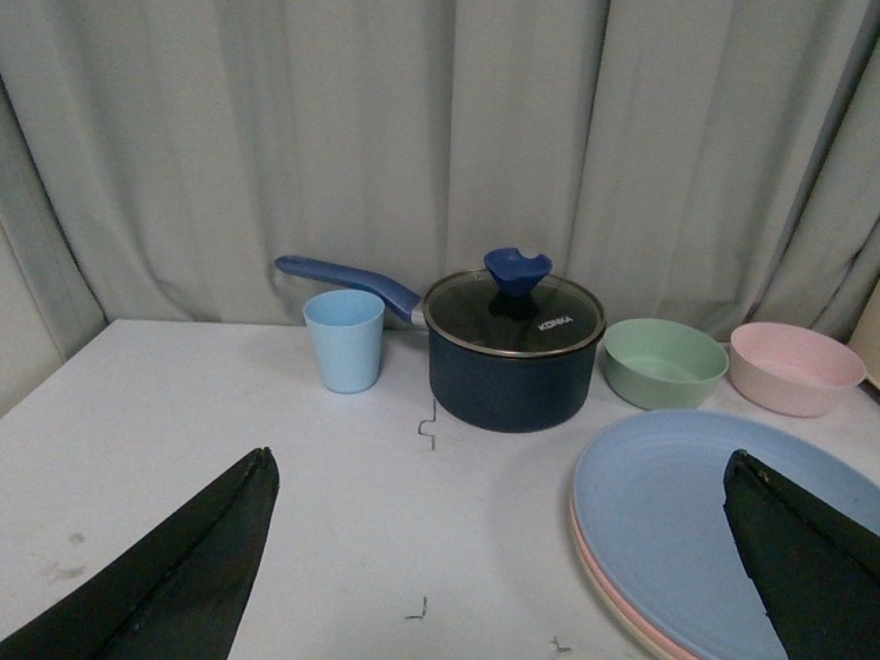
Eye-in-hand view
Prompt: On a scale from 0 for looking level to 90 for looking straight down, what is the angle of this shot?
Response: 30 degrees

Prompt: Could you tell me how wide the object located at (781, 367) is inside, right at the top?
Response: 11.6 cm

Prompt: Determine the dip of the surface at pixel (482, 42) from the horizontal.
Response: 85 degrees

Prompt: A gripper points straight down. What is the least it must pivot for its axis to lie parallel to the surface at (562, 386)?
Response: 4 degrees

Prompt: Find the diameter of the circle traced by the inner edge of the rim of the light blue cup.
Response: 6.9 cm

